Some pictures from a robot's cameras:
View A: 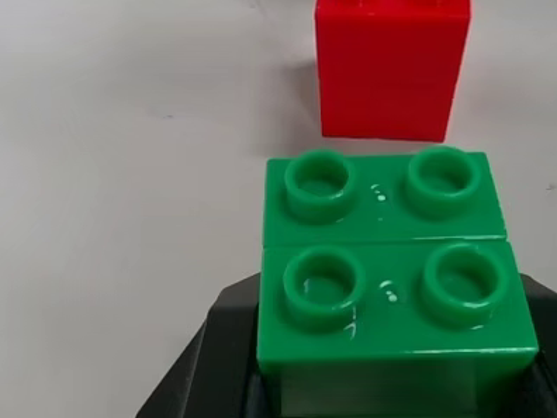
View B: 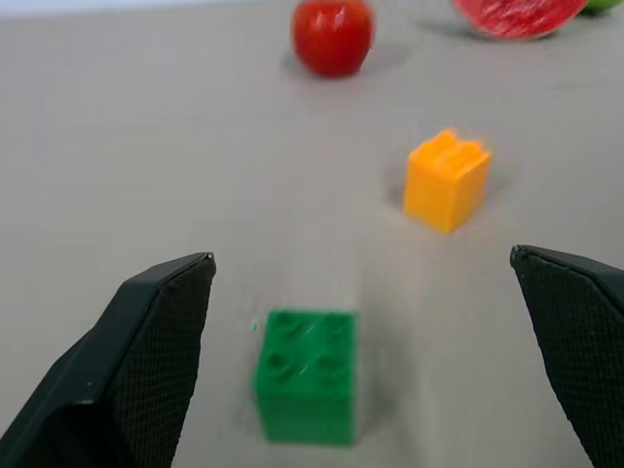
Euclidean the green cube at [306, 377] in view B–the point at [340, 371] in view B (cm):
1.1
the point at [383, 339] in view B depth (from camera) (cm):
19.2
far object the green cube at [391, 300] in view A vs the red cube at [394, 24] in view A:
red cube
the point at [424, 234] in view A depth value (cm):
7.4
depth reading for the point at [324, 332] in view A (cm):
6.6
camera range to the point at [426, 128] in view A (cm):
13.3
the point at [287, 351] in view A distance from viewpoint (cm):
6.6
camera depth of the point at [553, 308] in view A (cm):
7.5
